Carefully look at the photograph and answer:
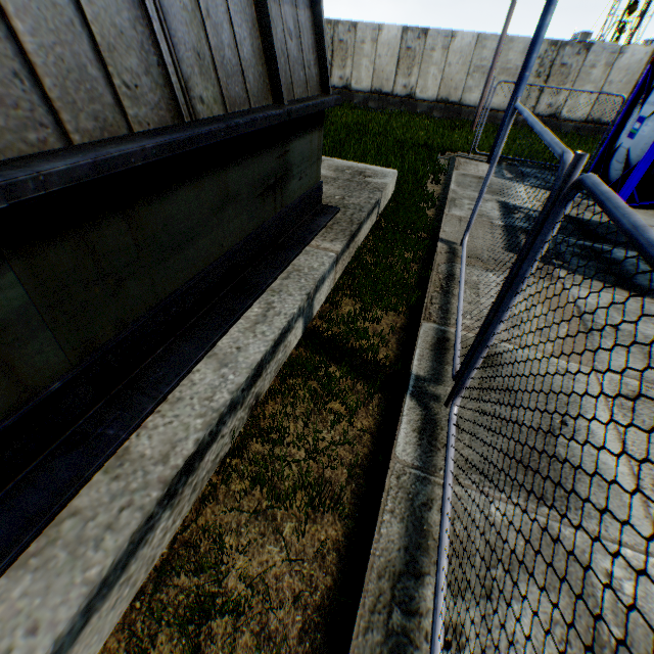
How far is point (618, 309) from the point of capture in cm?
475

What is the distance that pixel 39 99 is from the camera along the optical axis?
1554mm

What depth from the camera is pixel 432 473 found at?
104 inches

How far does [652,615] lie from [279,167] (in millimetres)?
4843

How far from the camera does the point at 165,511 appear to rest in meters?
1.98

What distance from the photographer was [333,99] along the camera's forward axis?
4.22 metres

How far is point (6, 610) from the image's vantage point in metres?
1.47

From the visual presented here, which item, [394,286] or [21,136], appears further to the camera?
[394,286]

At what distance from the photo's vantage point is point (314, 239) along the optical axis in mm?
4520

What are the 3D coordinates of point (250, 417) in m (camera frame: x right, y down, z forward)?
(-0.70, 0.83, 3.00)

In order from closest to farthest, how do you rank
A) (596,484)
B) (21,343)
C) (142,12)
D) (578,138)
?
(21,343) → (142,12) → (596,484) → (578,138)

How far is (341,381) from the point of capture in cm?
352

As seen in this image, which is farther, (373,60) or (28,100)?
(373,60)

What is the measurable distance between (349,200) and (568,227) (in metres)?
5.01

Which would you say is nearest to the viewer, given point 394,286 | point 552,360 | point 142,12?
point 142,12

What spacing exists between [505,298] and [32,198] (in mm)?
2629

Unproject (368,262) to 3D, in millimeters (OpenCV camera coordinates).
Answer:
(666, -1045, 5266)

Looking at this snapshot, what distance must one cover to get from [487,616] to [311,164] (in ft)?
16.6

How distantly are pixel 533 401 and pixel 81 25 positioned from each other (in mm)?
4381

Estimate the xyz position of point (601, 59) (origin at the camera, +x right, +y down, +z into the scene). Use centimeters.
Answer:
(1247, -1215, 1487)

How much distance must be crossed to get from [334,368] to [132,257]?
7.29 ft

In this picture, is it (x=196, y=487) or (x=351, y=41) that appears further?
(x=351, y=41)

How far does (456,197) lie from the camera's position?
798 centimetres
